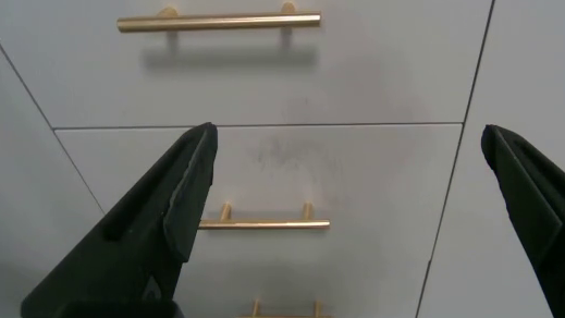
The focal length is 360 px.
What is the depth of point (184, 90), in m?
0.33
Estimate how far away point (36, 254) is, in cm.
51.0
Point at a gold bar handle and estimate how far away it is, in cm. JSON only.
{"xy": [290, 19], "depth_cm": 27.0}
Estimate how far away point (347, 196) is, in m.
0.44
